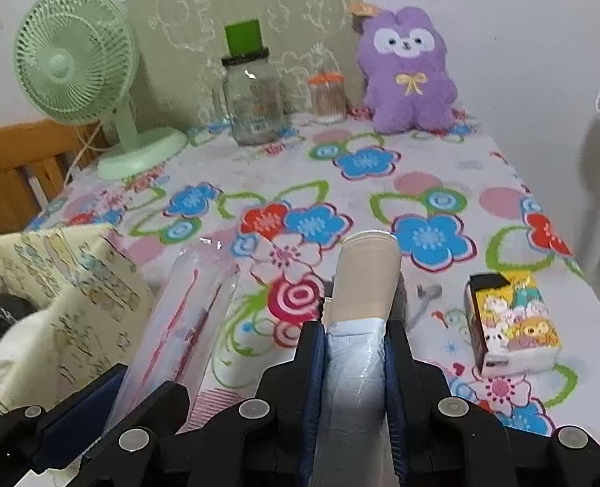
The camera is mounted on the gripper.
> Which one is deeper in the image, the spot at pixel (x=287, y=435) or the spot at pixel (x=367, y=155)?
The spot at pixel (x=367, y=155)
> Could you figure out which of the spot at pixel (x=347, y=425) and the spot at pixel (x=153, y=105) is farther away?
The spot at pixel (x=153, y=105)
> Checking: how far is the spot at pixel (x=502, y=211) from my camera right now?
~345 millimeters
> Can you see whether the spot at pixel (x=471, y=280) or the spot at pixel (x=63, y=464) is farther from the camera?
The spot at pixel (x=471, y=280)
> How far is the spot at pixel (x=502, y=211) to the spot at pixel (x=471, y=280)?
~134 millimeters
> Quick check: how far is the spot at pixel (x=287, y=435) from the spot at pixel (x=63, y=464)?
~89 millimeters
